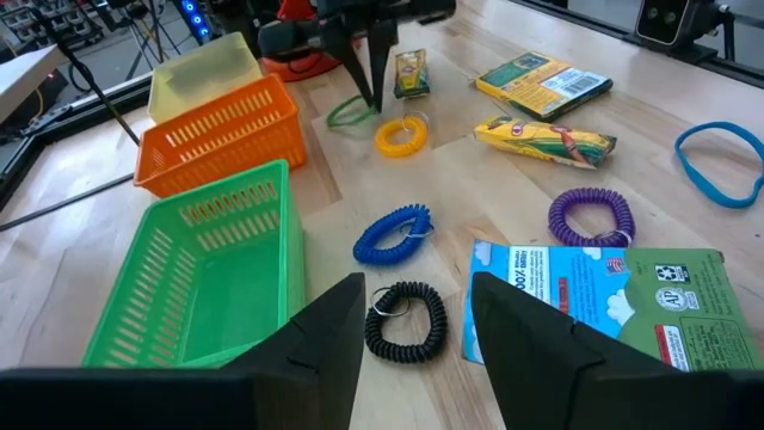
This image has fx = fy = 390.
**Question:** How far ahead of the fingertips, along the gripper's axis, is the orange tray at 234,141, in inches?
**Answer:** 9.1 in

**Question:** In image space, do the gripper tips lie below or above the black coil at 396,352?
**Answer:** above

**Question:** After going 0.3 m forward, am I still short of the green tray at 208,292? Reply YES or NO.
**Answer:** NO

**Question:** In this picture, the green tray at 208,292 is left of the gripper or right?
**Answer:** left

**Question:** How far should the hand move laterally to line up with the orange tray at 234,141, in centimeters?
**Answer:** left: 13.9 cm

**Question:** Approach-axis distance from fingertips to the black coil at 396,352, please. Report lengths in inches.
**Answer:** 2.9 in

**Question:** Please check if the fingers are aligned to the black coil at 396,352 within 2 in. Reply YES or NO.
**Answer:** NO

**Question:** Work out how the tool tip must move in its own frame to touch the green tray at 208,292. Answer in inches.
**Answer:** left: 5.7 in / down: 3.8 in / forward: 6.2 in

